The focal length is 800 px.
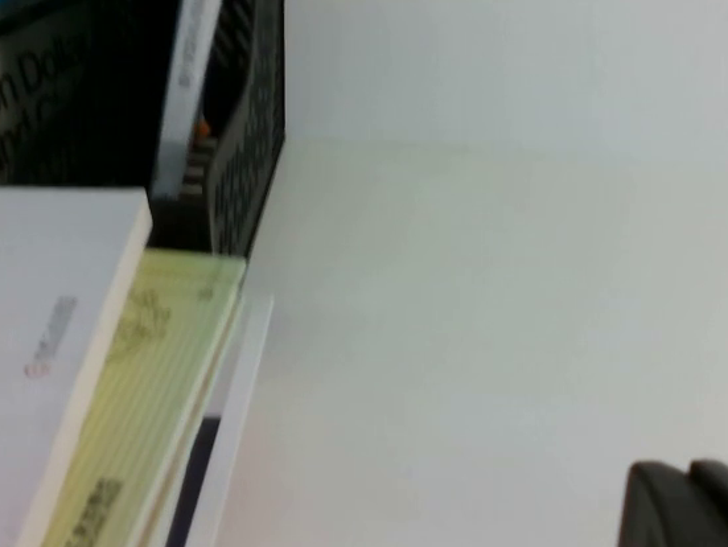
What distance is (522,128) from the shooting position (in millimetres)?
576

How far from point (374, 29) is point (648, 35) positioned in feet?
0.583

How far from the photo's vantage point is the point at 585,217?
1.681 feet

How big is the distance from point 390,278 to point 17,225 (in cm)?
20.6

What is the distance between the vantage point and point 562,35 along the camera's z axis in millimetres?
536

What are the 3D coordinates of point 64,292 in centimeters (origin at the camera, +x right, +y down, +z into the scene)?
(-10.1, 0.7, 27.1)

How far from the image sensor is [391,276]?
1.478 feet

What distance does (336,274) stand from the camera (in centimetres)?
44.9

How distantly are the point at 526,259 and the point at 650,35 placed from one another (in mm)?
183

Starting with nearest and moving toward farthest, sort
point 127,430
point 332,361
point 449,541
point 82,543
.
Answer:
1. point 82,543
2. point 127,430
3. point 449,541
4. point 332,361

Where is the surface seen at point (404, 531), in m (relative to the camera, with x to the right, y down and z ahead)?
(0.016, 0.100, 0.306)

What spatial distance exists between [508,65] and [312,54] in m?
0.133

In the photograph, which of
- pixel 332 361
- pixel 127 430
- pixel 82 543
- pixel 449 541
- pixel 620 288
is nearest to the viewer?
pixel 82 543

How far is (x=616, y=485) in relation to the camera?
32.9 cm

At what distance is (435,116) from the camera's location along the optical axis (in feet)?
1.888

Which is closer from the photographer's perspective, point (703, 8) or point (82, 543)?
point (82, 543)

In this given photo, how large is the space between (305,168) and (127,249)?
0.265m

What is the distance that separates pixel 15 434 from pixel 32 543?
1.38 inches

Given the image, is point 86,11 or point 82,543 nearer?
point 82,543

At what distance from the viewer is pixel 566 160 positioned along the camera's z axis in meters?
0.577

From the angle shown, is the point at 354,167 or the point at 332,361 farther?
the point at 354,167

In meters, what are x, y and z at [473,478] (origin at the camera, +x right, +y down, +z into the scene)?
(0.045, 0.085, 0.329)

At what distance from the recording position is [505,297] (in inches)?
17.19
